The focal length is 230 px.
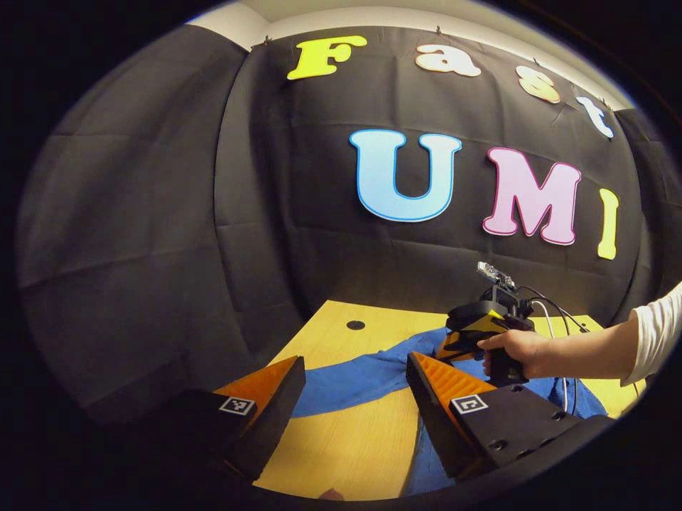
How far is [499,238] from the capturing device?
1.820 ft

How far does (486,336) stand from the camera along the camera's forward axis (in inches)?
10.21

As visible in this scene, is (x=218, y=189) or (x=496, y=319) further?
(x=218, y=189)

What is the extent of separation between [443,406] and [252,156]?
0.798m

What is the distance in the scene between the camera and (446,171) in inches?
21.16

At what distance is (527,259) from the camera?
21.43 inches

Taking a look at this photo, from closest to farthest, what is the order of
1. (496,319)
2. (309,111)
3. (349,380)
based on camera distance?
(496,319)
(349,380)
(309,111)

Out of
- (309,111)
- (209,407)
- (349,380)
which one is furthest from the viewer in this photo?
(309,111)

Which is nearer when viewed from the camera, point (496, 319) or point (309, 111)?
point (496, 319)

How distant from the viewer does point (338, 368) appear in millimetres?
431

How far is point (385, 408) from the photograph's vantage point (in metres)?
0.309

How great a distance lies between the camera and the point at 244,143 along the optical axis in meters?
0.623

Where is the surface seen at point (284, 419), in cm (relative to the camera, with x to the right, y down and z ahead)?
(-3.1, 9.6, 8.7)

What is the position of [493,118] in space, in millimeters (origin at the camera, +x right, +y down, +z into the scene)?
(437, -467, 437)

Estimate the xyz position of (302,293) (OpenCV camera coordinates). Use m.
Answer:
(-0.135, 0.151, 0.784)

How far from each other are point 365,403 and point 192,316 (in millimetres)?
596

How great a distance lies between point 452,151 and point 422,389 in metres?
0.642

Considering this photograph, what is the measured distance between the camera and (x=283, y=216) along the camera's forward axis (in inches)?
27.40

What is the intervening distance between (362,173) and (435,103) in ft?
1.112

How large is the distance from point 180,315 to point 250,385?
66.5 centimetres

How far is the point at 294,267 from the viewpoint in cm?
75.3

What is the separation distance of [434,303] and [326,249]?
1.320 feet

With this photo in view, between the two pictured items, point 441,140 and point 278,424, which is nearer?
point 278,424
